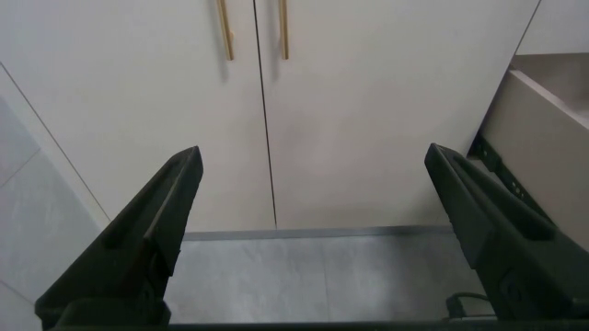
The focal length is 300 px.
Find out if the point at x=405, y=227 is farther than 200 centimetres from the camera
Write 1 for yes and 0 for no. 0
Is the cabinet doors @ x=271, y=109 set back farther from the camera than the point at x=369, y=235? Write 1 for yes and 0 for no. 0
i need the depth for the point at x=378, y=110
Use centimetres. The depth is 55.3 centimetres.
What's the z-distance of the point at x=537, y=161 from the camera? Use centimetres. Depth: 48.1 centimetres.
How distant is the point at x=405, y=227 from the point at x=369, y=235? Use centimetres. 10.8 centimetres or so.
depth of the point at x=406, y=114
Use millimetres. The camera is 561 millimetres from the point at x=406, y=114.
